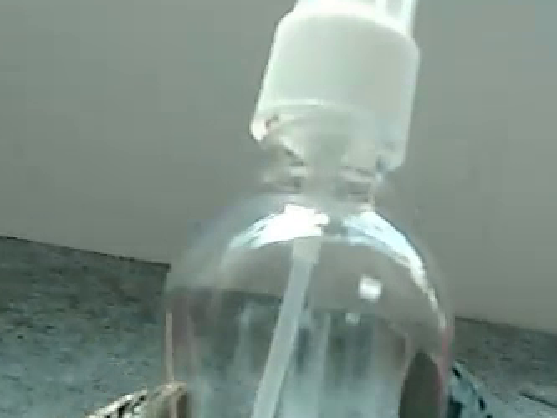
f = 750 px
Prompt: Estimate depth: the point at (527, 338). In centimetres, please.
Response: 39.3

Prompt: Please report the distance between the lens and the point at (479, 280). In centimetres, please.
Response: 41.1

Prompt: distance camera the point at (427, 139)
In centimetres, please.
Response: 38.2

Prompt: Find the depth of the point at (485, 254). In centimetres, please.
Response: 40.7

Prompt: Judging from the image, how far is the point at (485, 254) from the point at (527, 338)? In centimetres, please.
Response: 5.0

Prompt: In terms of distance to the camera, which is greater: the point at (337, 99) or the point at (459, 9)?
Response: point at (459, 9)

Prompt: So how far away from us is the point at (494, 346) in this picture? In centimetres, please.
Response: 36.6

